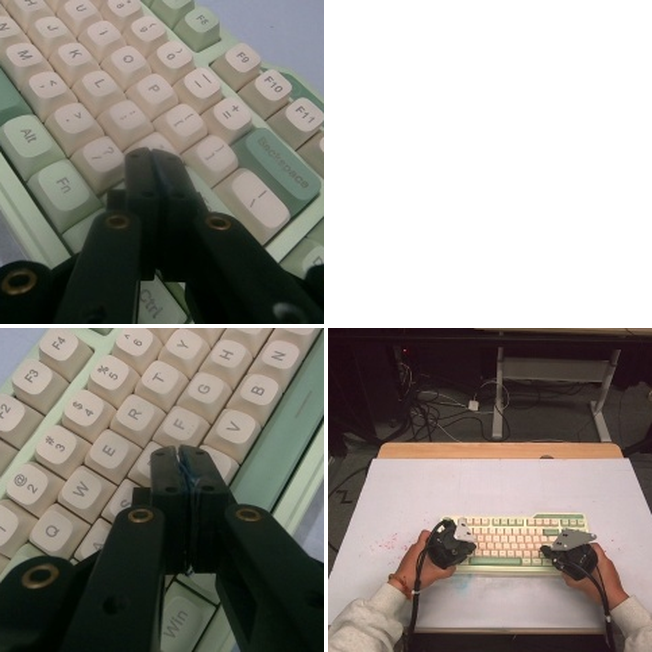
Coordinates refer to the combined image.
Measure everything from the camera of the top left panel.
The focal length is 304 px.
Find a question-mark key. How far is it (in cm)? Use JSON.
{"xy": [99, 159], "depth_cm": 11.0}
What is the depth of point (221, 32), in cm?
15.9
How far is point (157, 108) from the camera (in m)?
0.13
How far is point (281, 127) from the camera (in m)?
0.13
